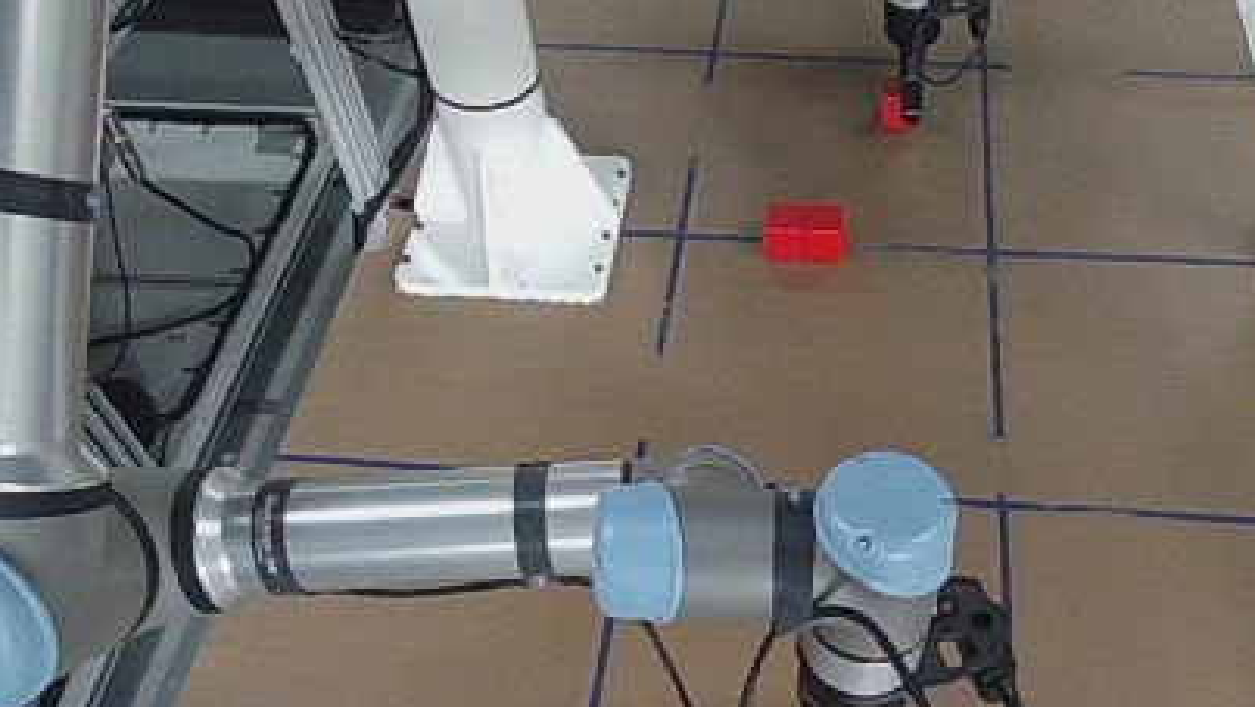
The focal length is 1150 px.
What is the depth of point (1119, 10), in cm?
178.5
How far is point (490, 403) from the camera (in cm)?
131.8
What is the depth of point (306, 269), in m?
2.608
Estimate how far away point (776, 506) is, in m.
0.616
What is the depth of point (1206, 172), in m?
1.562
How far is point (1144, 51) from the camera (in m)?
1.722
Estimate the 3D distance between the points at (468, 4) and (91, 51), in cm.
68.0
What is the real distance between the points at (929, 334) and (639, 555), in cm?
85.4
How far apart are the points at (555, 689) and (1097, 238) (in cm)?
90.0
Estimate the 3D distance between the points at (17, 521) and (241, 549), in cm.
15.1
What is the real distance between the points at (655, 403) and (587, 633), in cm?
30.5
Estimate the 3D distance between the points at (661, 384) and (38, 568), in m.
0.812
